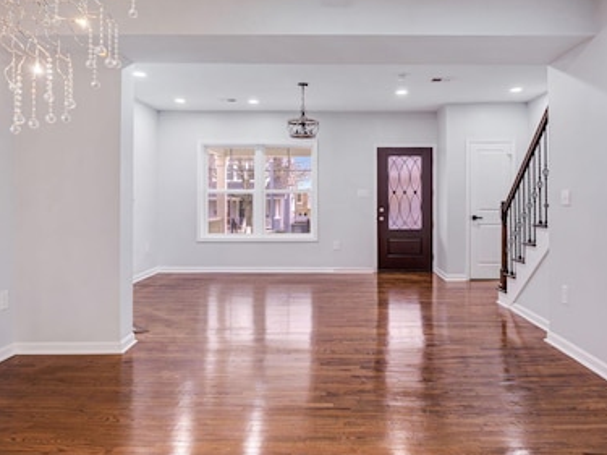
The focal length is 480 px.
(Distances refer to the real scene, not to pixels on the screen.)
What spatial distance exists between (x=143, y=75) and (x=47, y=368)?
3277mm

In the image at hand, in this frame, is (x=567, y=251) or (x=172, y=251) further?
(x=172, y=251)

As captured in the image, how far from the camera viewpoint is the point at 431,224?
780cm

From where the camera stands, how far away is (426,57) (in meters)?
3.65

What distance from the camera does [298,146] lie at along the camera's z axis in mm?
7789

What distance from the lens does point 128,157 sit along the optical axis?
4.00 m

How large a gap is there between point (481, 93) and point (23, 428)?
5901 mm

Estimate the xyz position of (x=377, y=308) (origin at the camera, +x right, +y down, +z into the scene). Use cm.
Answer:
(85, 89, 535)

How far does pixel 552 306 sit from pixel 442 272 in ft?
11.0

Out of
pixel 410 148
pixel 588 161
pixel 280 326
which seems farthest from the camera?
pixel 410 148

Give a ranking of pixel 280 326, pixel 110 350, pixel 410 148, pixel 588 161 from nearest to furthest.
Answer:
pixel 588 161
pixel 110 350
pixel 280 326
pixel 410 148

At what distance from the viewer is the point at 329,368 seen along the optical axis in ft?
11.5

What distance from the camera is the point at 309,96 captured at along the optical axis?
21.2ft

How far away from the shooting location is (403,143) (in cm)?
763

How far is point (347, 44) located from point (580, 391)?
283 cm

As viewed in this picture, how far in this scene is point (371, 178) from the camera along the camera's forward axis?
7691 mm

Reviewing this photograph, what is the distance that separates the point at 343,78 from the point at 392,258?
11.3 feet

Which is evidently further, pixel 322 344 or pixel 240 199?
pixel 240 199

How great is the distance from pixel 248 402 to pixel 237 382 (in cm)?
33

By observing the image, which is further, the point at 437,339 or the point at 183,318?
the point at 183,318

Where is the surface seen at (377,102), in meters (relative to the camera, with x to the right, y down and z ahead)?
(1.11, -1.84, 6.83)

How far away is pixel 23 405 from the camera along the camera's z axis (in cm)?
302

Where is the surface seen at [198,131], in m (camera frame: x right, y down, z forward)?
(-1.70, -1.58, 7.79)
